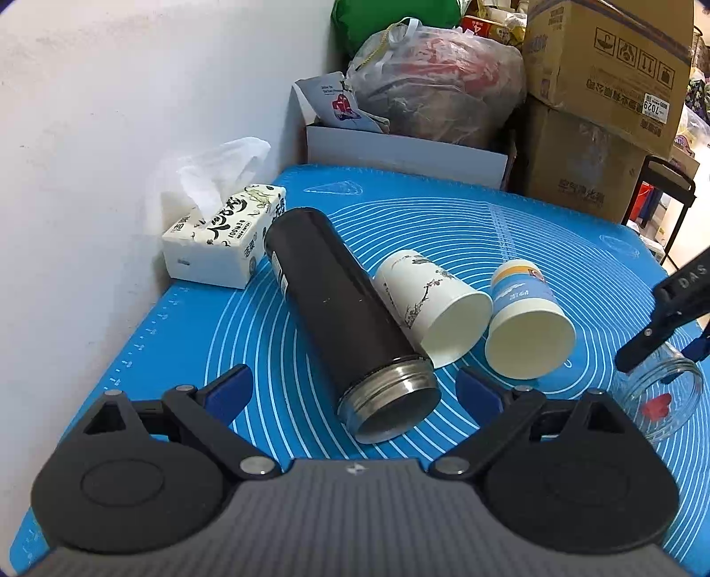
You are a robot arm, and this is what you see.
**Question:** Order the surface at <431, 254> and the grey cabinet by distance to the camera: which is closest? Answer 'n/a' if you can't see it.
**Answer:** n/a

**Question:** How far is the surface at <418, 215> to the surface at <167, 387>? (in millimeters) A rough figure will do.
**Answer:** Approx. 362 mm

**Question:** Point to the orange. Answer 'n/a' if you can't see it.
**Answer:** n/a

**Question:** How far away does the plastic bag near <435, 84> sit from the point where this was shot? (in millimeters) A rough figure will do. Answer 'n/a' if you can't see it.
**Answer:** Approx. 513 mm

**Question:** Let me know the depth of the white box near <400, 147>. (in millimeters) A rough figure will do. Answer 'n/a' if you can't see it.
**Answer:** Approx. 538 mm

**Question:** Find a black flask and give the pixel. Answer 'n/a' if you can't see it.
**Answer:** <337, 311>

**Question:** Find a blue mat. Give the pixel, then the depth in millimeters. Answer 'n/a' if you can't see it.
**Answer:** <555, 249>, 400 mm

